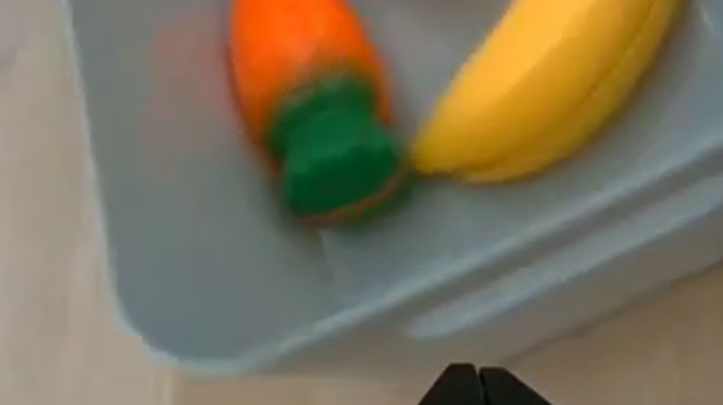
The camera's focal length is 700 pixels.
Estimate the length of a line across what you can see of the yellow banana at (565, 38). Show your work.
Actual size: about 3.7 cm
Opposite edges: (511, 5), (641, 85)
Size in pixels = sqrt((641 - 511)^2 + (85 - 5)^2) = 153 px
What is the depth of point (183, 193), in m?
0.152
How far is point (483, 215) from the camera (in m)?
0.177
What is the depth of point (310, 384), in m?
0.189
